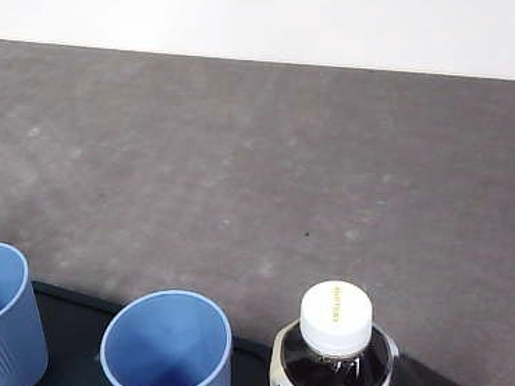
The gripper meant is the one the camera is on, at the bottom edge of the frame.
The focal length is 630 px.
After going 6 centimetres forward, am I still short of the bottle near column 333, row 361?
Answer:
Yes.
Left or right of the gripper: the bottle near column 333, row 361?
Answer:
Right.
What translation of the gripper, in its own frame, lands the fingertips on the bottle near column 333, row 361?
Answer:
Right by 7.0 centimetres; down by 8.6 centimetres; forward by 13.7 centimetres.
